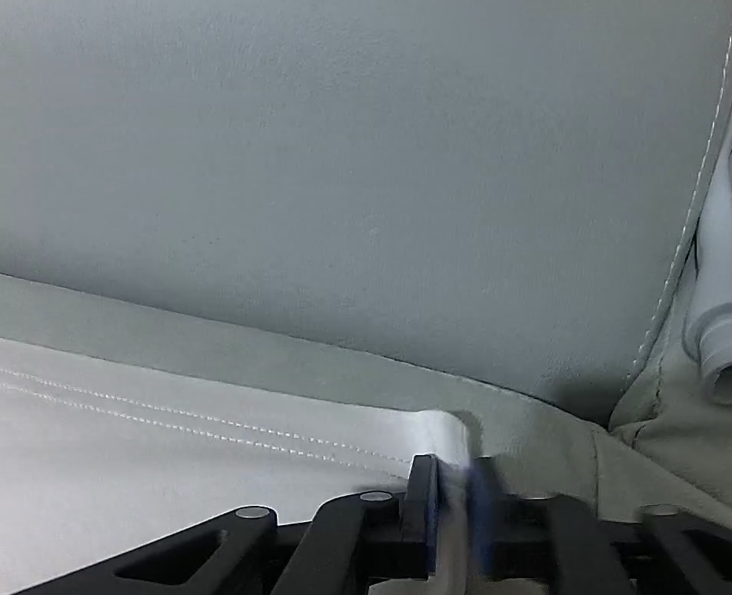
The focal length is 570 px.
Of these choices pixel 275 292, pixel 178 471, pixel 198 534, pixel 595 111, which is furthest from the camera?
pixel 275 292

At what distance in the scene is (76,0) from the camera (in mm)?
184

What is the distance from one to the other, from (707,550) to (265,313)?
0.17 m

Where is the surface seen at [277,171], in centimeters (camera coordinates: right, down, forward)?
(-3.3, -4.5, 20.0)

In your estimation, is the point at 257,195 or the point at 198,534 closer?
the point at 198,534

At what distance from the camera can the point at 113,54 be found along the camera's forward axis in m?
0.19

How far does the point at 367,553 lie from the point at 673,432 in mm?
131

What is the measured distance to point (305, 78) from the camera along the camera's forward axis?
0.616 feet

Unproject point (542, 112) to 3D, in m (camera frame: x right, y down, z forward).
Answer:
(0.059, -0.065, 0.183)

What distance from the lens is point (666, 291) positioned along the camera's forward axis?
0.20 m

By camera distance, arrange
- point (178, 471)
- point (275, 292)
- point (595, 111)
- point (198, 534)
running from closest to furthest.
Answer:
point (198, 534) → point (178, 471) → point (595, 111) → point (275, 292)

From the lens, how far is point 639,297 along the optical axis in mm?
200

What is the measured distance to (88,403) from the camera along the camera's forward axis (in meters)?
0.14

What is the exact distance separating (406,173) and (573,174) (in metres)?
0.06

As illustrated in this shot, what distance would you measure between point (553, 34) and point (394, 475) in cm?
15.2

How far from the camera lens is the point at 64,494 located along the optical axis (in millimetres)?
119

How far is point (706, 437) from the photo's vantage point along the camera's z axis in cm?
15.5

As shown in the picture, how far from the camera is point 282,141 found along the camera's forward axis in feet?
0.64

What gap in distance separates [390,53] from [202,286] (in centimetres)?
11.1

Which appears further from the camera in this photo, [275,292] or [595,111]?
[275,292]

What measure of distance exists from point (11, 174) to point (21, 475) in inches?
5.84

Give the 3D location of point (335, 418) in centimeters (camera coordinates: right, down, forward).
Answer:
(-0.8, 2.9, 13.7)

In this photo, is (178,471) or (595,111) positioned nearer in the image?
(178,471)
